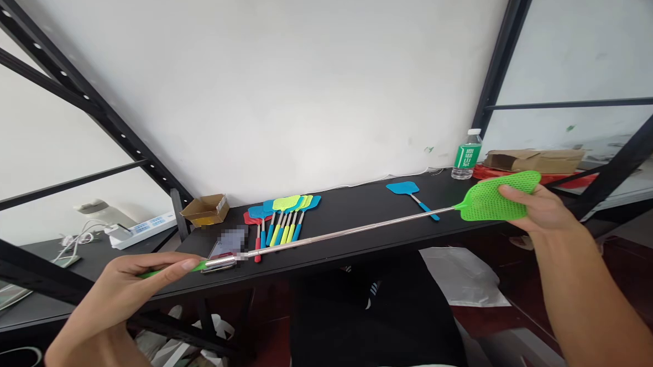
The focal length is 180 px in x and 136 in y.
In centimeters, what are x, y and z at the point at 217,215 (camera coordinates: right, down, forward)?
(-36.6, 14.5, 60.3)

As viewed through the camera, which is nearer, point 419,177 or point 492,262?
point 419,177

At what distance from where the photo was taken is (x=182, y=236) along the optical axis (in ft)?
2.028

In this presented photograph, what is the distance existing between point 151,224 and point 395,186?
0.889 meters

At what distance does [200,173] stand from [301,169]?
1.187 ft

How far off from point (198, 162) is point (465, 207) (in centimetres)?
76.5

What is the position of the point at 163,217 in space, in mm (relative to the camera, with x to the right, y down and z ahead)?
(-604, 167, 671)

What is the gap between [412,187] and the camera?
2.057 ft

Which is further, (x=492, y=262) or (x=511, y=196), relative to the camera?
(x=492, y=262)

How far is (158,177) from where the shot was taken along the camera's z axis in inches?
23.97

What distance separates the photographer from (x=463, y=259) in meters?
0.998

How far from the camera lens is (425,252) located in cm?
113.3

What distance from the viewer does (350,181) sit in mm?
749

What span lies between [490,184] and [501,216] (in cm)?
8.6

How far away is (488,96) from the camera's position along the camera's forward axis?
59.8 cm

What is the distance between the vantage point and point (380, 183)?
2.452ft

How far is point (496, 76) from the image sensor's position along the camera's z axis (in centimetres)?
55.2

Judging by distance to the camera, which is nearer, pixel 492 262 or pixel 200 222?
pixel 200 222

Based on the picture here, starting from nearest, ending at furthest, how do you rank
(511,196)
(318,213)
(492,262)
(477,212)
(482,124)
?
(511,196)
(477,212)
(318,213)
(482,124)
(492,262)

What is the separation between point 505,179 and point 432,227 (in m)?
0.265

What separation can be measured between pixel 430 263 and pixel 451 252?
0.170 meters

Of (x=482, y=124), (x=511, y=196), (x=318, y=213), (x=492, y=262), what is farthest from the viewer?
(x=492, y=262)

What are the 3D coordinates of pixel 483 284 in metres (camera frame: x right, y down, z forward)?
(0.797, 0.682, 0.835)
